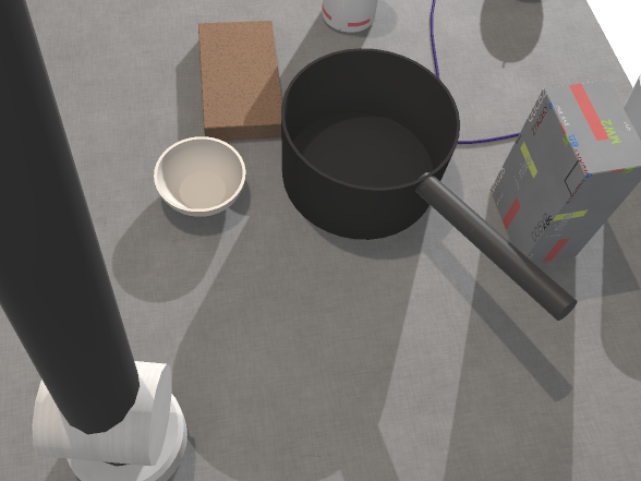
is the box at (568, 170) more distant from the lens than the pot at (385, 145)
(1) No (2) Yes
1
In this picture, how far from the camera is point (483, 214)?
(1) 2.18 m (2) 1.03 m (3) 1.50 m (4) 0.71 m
4
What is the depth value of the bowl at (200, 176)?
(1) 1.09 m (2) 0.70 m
2
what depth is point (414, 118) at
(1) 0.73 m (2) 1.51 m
1
